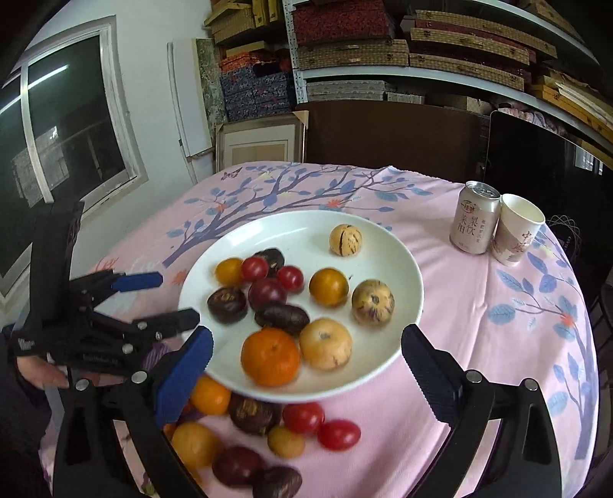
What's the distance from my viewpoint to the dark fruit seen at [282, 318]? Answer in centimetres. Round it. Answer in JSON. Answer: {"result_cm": 19}
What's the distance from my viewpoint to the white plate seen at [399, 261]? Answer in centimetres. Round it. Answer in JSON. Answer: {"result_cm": 25}
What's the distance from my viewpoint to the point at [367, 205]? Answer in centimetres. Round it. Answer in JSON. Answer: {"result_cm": 39}
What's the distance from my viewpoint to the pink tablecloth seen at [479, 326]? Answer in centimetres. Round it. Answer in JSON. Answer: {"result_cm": 19}
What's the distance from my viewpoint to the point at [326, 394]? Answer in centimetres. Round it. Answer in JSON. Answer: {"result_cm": 14}
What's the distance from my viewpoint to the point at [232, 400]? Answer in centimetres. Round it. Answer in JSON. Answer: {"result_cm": 16}
